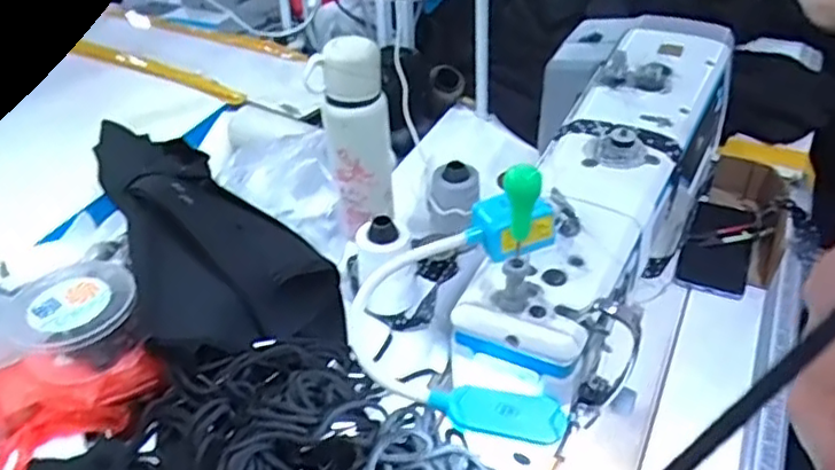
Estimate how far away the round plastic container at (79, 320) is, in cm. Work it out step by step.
Edges: (0, 313), (135, 313)
Physical span ~ 13.4 cm
Span in the image = 135 - 0 = 135 px
Focal length ~ 700 px
Distance = focal length * physical span / span in the image = 700 * 13.4 / 135 = 69.5 cm
